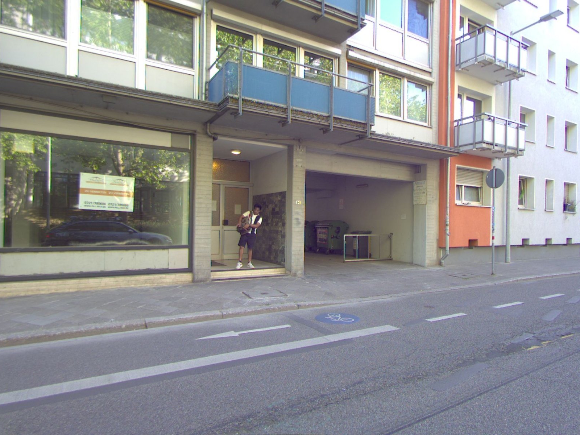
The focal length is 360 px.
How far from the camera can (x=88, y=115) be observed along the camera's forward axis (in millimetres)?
7237

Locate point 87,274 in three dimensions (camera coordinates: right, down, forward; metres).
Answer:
(-4.06, 1.09, 7.16)

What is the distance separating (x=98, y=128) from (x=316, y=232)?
1033 centimetres

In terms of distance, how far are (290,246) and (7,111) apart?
21.2 ft

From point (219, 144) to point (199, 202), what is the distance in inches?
81.3

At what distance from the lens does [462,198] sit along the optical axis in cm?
1339

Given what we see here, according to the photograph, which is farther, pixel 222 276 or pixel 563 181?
pixel 563 181

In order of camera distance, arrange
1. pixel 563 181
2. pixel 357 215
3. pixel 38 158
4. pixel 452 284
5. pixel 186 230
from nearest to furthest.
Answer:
pixel 186 230 < pixel 452 284 < pixel 38 158 < pixel 357 215 < pixel 563 181

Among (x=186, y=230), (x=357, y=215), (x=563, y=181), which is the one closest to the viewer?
(x=186, y=230)

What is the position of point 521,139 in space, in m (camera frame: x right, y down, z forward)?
(9.62, -3.13, 14.82)

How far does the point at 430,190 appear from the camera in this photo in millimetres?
12226

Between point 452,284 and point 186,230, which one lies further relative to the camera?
point 452,284

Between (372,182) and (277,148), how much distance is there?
585 centimetres

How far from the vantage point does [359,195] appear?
1516 centimetres

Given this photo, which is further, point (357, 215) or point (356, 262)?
point (357, 215)

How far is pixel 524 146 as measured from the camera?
14.9 metres

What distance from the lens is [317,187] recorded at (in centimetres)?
1719

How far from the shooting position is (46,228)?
1769 cm

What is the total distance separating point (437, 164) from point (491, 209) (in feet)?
11.0

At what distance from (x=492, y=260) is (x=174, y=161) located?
11791mm

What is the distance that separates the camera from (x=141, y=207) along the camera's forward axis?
50.4 feet

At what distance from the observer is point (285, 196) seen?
9.61m

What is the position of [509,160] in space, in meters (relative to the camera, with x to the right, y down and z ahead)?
(8.85, -2.21, 14.37)
